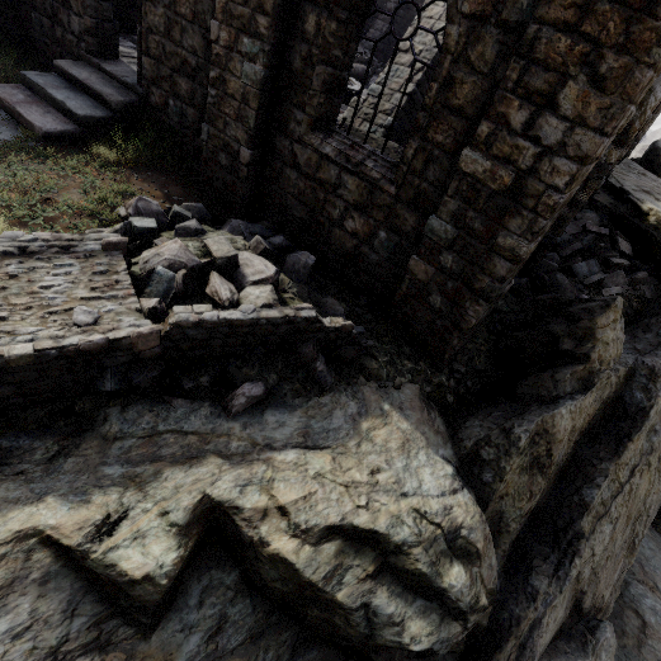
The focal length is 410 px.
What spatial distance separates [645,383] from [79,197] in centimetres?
1189

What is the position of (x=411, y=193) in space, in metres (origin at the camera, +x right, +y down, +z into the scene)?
(1.25, -2.10, 6.22)

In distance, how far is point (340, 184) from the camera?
6.92m

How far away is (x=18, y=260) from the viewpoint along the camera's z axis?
15.5 ft

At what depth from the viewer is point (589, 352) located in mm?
6963

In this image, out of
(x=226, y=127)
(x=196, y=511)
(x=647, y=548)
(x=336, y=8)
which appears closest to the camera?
(x=196, y=511)

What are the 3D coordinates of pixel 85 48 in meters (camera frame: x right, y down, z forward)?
(-5.84, -6.72, 9.63)

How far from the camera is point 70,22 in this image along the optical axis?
31.7 feet

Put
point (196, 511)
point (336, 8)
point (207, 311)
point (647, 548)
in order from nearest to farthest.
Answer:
point (196, 511) → point (207, 311) → point (336, 8) → point (647, 548)

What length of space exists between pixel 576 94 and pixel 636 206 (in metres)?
12.0

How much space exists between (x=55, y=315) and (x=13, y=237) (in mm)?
1332

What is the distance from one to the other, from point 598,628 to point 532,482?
14.7 ft

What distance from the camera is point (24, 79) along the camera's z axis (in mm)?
9016

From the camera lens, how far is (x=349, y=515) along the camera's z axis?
14.9 feet

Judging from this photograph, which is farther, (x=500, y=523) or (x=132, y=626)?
(x=500, y=523)

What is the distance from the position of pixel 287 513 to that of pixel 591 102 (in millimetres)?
5432

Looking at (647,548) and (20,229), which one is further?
(647,548)

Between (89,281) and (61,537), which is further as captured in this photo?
(89,281)

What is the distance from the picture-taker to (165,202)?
791 centimetres

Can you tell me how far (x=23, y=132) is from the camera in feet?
26.4

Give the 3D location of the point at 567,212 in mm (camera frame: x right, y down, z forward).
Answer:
(5163, -2568, 8825)

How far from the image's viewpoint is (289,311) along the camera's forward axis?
5228 millimetres

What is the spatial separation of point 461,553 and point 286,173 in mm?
6658
